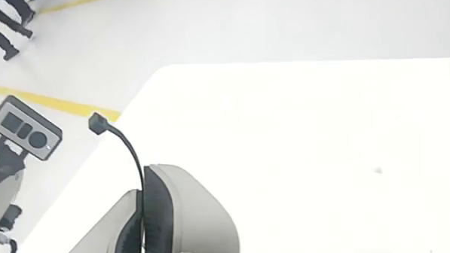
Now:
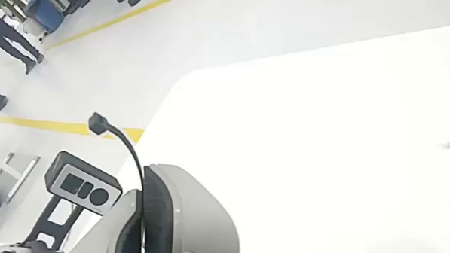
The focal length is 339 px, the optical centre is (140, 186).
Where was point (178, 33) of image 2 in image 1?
[166, 18]
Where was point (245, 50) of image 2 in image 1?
[229, 45]
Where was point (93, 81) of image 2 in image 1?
[77, 57]
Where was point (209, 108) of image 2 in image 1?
[180, 105]
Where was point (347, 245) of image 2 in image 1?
[281, 249]
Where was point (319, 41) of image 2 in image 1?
[300, 46]
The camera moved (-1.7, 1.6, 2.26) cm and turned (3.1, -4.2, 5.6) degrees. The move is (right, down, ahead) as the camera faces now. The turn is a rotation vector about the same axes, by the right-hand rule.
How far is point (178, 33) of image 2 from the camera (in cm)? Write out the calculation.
Match in image 1: (166, 18)
Lens distortion: small
Corrected for the turn = (166, 18) rotated by (-3.1, 4.2, -5.6) degrees = (175, 36)
Disparity in x = 175 - 178 = -3 px, too small to triangulate
Depth ≈ 257.4 cm
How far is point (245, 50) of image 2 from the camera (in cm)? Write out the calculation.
Match in image 1: (229, 45)
Lens distortion: small
Corrected for the turn = (229, 45) rotated by (-3.1, 4.2, -5.6) degrees = (240, 54)
Disparity in x = 240 - 245 = -5 px, too small to triangulate
Depth ≈ 190.1 cm
